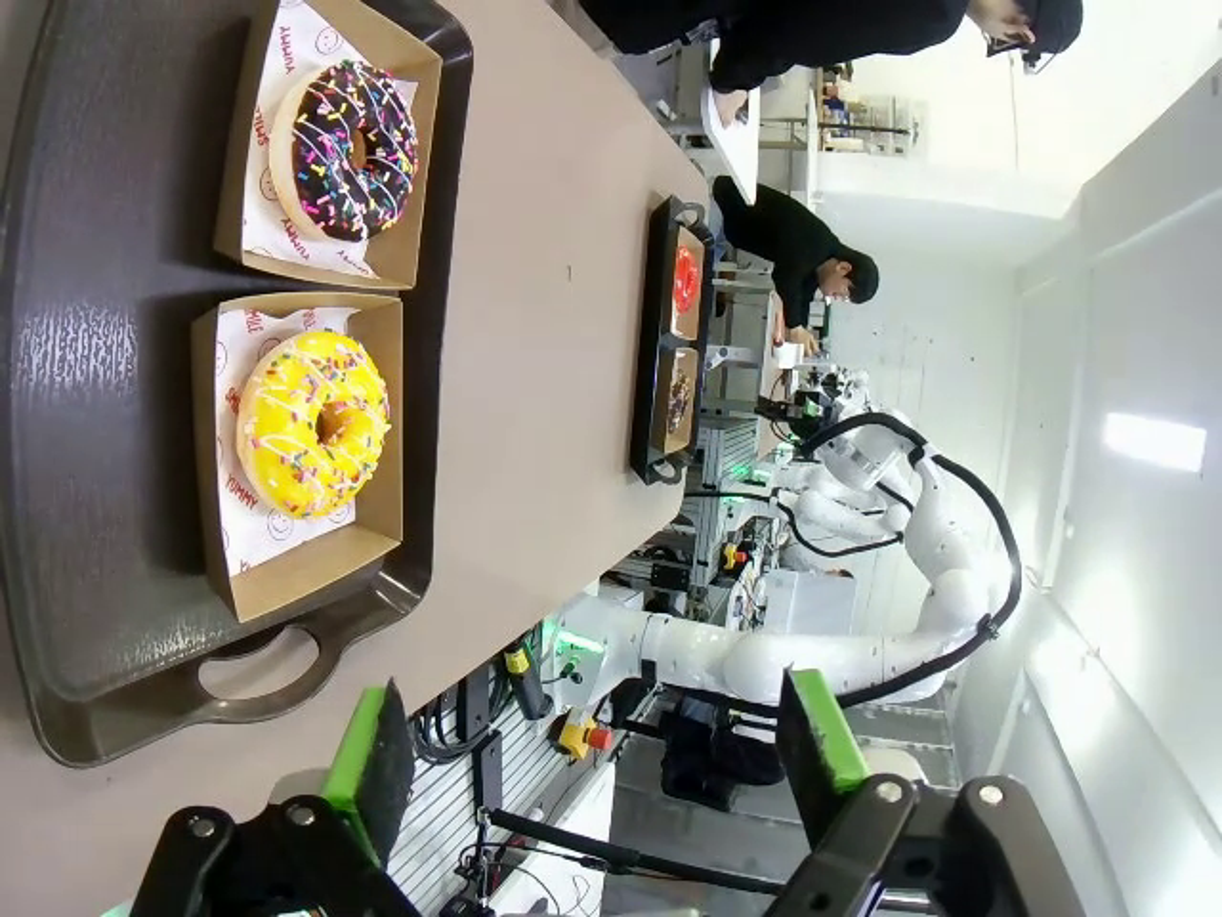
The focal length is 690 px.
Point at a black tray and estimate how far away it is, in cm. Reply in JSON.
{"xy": [652, 463], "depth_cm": 92.5}
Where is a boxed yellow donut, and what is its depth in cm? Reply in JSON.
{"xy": [287, 530], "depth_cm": 34.0}
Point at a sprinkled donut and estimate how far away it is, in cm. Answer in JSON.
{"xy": [340, 153], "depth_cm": 28.6}
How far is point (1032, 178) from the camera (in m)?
3.736
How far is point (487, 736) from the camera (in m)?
0.935
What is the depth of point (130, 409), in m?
0.247
